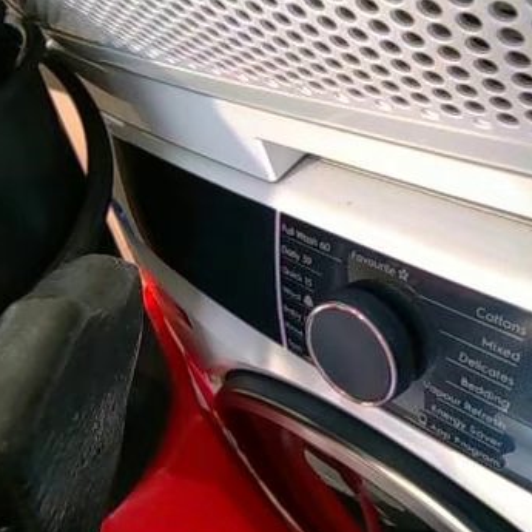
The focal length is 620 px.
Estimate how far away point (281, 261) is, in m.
0.289
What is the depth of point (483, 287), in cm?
20.4
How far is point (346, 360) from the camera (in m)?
0.256
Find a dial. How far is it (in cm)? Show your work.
Location: (360, 349)
Endpoints: (333, 294), (402, 390)
Span in pixels = √((402 − 333)² + (390 − 294)²) = 118 px
Actual span ≈ 4.7 cm
Distance = focal length × actual span / span in pixels = 620 × 4.7 / 118 = 24.7 cm
